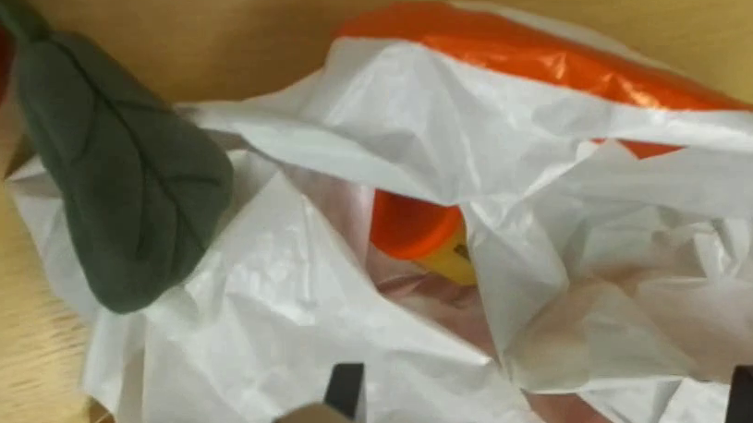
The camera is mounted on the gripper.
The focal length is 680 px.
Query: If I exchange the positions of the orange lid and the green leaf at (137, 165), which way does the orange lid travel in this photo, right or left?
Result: left
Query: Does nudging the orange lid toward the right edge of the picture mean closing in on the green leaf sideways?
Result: no
